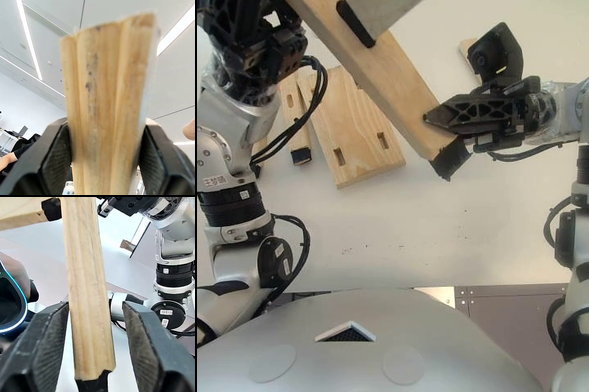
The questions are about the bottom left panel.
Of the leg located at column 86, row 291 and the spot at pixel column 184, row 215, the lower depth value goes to the leg located at column 86, row 291.
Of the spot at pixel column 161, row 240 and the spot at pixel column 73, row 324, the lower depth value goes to the spot at pixel column 73, row 324.
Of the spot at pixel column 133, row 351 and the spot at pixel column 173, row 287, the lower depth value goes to the spot at pixel column 133, row 351.
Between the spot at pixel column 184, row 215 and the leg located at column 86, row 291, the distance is 20.8 centimeters.
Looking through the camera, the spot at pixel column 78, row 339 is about 8.3 centimeters away.
